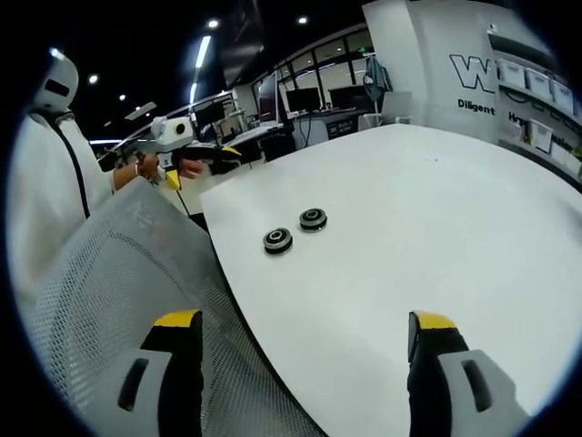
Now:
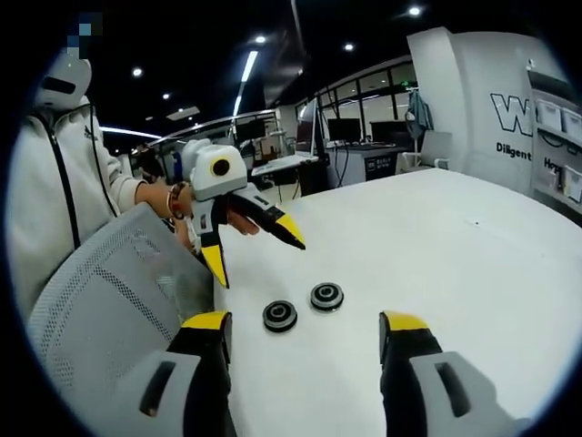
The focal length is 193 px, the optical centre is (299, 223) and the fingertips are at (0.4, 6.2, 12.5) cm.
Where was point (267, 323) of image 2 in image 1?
[267, 246]
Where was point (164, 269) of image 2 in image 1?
[166, 229]
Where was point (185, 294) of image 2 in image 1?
[188, 249]
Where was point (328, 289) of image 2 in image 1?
[313, 212]
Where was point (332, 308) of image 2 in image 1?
[318, 226]
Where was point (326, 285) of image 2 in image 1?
[311, 210]
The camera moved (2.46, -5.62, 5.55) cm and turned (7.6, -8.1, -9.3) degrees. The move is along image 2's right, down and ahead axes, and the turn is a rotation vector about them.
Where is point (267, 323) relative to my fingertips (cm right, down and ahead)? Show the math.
In image 1: (267, 246)
Lens distortion: too large to triangulate
Estimated depth ≈ 20.8 cm
Right of the camera ≈ -3.8 cm
Down from the camera ≈ 12.1 cm
From the fingertips = (right, down, depth) − fingertips = (-3.8, 12.1, 20.8) − (0.4, 6.2, 12.5) = (-4.2, 5.9, 8.3) cm
If I closed now, would that point be between the fingertips? no
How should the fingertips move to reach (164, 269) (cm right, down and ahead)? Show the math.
In image 1: (166, 229)
Lens distortion: too large to triangulate
Estimated depth ≈ 23.5 cm
Right of the camera ≈ -20.7 cm
Down from the camera ≈ 7.0 cm
From the fingertips = (right, down, depth) − fingertips = (-20.7, 7.0, 23.5) − (0.4, 6.2, 12.5) = (-21.1, 0.8, 11.0) cm
If I closed now, would that point be between the fingertips? no
